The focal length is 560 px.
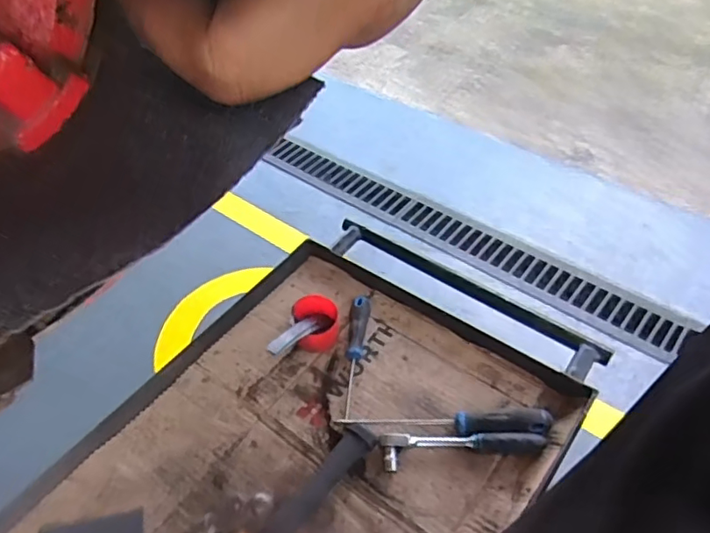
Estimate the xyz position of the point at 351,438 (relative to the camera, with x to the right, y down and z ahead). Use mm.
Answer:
(-5, 203, 666)

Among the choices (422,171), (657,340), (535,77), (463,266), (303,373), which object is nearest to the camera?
(303,373)

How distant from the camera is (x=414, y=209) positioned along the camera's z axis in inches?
81.36

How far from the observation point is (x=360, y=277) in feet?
2.730

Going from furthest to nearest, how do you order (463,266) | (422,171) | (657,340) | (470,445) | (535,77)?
(535,77), (422,171), (463,266), (657,340), (470,445)

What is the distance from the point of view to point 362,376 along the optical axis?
74.5 centimetres

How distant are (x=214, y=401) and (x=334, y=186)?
1472 millimetres

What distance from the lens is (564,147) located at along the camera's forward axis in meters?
2.132

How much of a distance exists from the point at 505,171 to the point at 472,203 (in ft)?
0.688

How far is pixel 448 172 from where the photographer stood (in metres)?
2.201

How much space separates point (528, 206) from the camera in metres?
2.021

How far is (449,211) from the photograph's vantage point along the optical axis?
2052 millimetres

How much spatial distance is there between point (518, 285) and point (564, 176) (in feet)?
1.722

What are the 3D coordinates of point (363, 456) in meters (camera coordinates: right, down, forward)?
(0.010, 0.224, 0.666)

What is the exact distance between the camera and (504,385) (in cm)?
71.4

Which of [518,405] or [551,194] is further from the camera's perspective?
[551,194]

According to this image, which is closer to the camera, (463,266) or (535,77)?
(463,266)

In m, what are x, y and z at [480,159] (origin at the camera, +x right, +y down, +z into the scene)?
(0.496, -0.420, 2.225)

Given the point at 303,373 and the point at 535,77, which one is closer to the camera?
the point at 303,373

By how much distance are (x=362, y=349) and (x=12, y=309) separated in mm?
679

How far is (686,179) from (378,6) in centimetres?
226.4

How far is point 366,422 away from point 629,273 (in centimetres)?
143.5

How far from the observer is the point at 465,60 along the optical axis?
272.3cm
